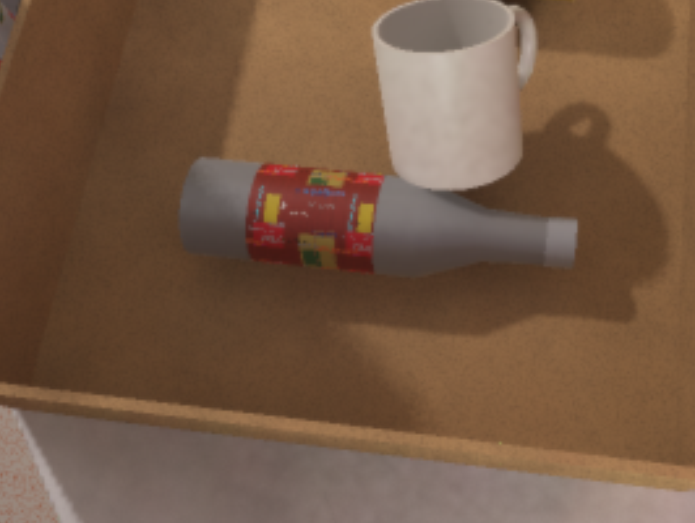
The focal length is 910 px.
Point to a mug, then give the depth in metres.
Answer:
(455, 92), 0.482 metres

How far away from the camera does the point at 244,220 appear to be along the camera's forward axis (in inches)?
21.24

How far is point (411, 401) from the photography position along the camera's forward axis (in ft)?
1.817

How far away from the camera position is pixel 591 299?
551 mm

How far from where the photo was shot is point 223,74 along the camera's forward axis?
24.86 inches

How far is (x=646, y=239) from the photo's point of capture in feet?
1.822

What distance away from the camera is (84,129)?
613 mm

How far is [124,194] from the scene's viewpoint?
0.619 m

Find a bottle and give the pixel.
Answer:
(356, 223)

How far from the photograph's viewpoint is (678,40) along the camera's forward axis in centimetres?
58.6
